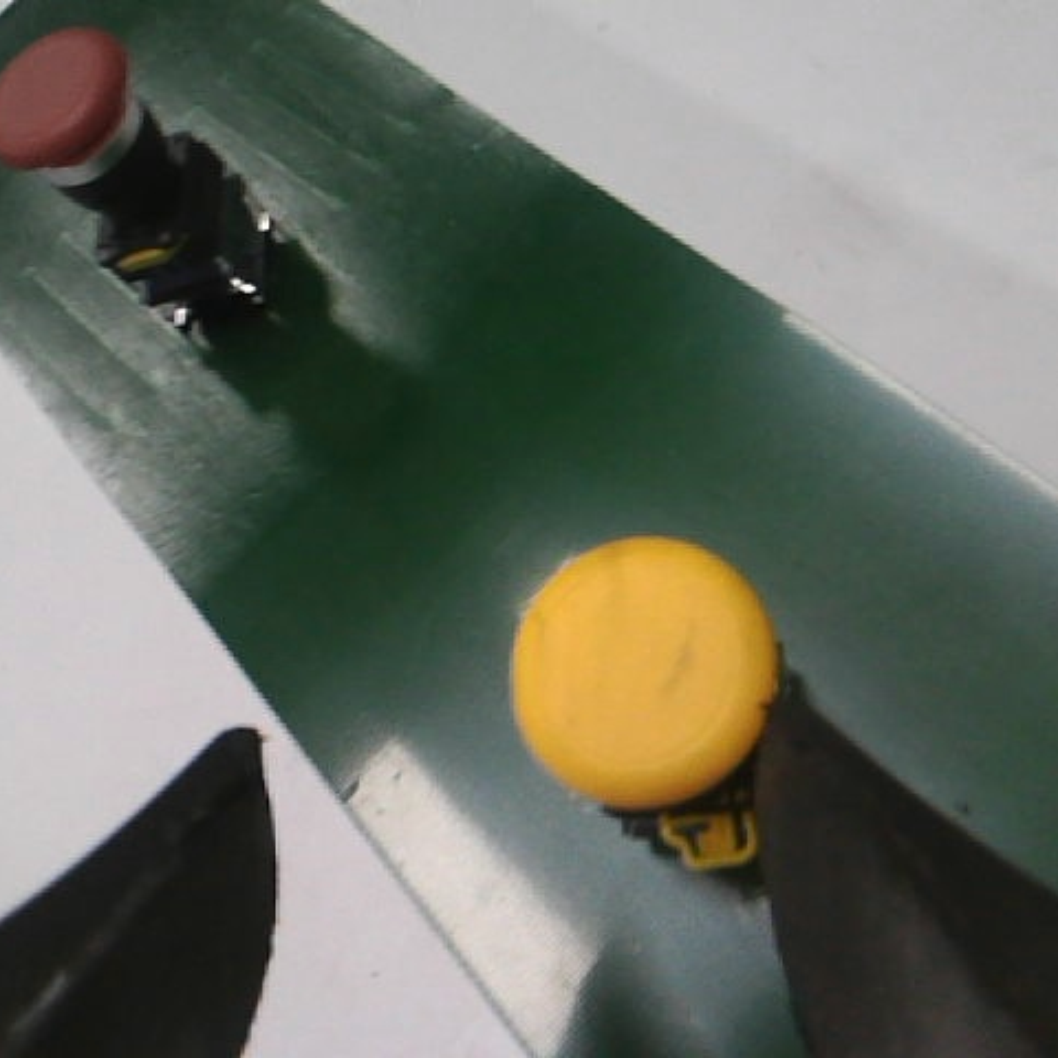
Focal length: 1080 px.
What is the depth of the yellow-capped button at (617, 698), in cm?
15.5
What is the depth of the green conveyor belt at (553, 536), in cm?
23.6
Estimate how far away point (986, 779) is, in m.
0.190
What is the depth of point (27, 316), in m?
0.312
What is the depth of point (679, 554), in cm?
16.0
